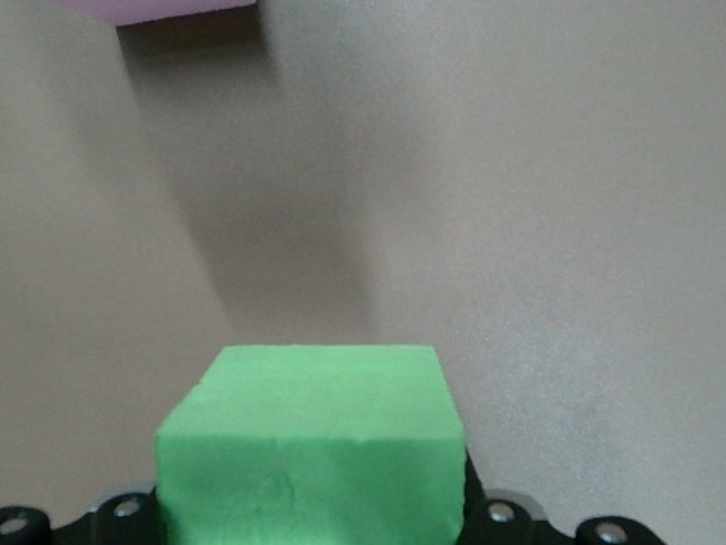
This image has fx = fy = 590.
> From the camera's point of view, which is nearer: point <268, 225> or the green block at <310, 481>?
That would be the green block at <310, 481>.
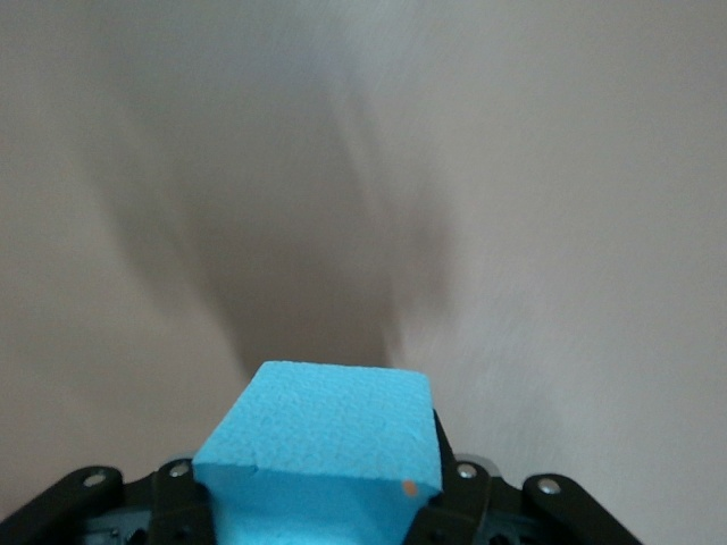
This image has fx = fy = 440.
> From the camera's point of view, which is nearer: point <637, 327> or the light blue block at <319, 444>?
That would be the light blue block at <319, 444>.
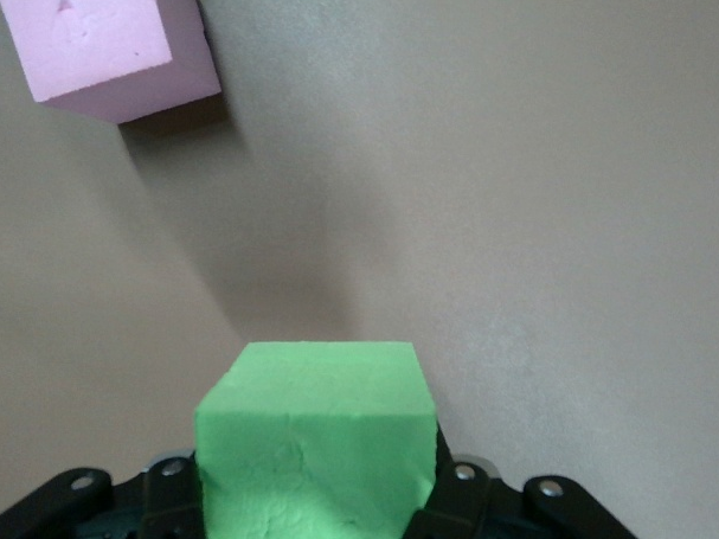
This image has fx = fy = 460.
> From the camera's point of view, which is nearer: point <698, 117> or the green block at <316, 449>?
That would be the green block at <316, 449>.
